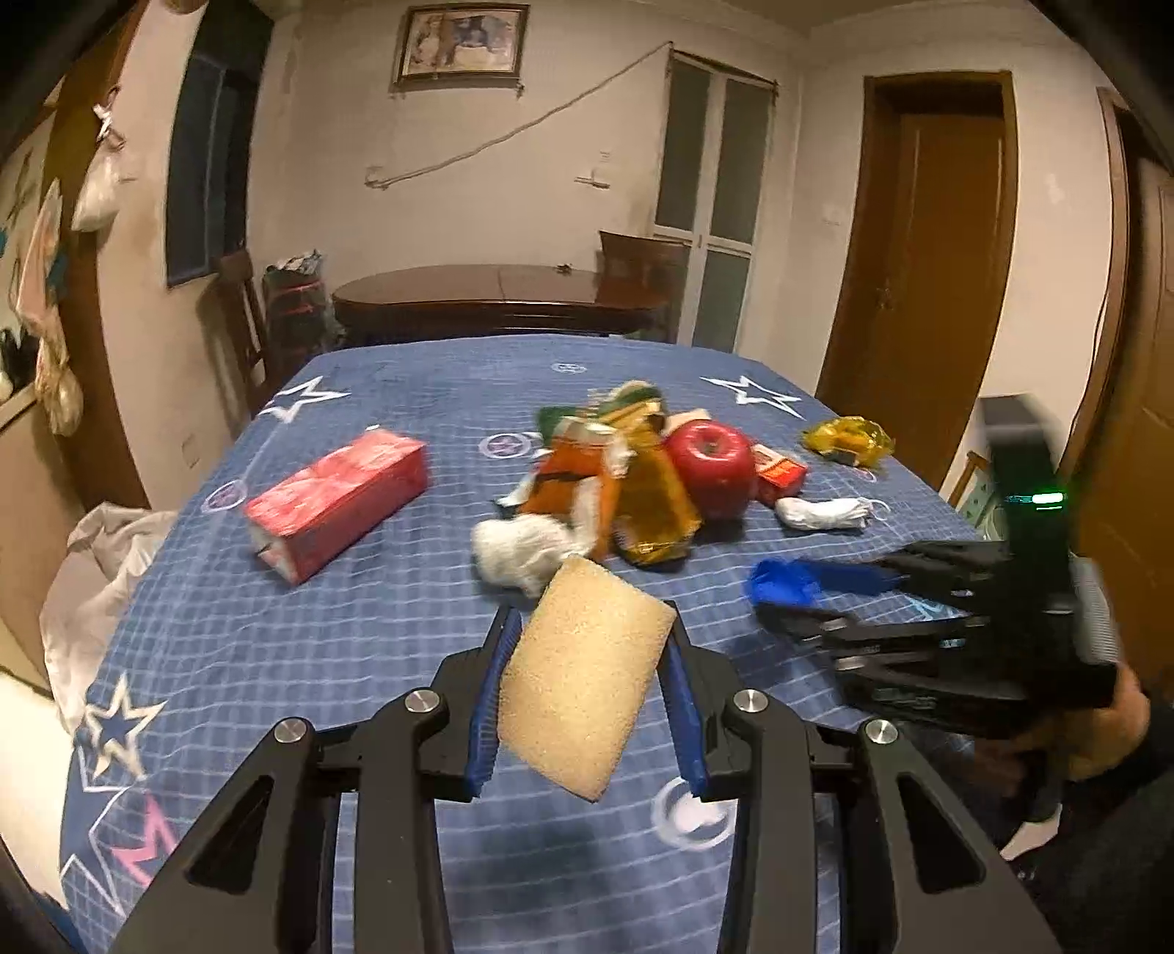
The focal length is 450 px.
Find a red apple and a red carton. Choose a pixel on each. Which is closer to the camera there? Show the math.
Red apple: at (709, 461), depth ≈ 29.8 cm
Red carton: at (338, 500), depth ≈ 25.2 cm
Depths: 25.2 < 29.8
Answer: red carton
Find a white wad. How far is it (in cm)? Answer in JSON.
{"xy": [517, 553], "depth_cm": 23.8}
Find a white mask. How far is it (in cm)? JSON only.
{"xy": [821, 511], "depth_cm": 33.6}
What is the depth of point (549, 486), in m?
0.265
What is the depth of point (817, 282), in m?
1.896
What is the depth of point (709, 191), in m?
1.936
